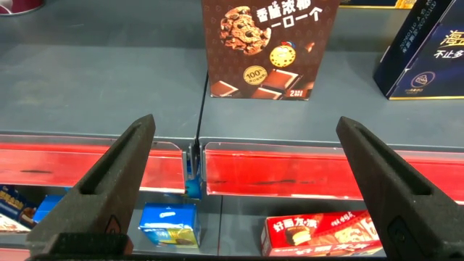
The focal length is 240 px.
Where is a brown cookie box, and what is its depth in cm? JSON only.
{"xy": [270, 47], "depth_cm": 18.5}
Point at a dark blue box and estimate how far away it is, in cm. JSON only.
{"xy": [424, 47], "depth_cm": 18.2}
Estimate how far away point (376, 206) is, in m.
0.089
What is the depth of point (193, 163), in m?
0.200
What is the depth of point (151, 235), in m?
0.455
